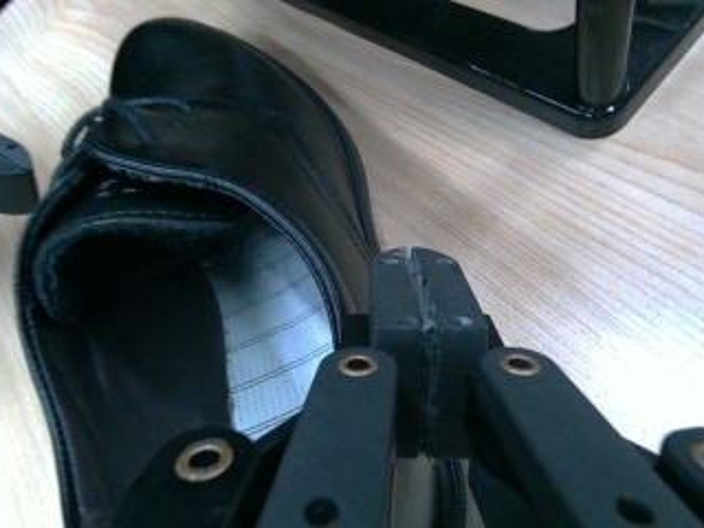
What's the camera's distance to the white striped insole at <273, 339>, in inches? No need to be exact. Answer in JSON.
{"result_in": 8}
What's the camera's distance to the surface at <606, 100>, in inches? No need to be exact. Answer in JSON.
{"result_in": 6}
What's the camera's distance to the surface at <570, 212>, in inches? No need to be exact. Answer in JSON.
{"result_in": 7}
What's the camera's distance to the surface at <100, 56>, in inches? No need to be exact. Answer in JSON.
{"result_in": 14}
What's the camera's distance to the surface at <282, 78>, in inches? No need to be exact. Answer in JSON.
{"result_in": 8}
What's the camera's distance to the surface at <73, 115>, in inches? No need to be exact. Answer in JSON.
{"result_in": 13}
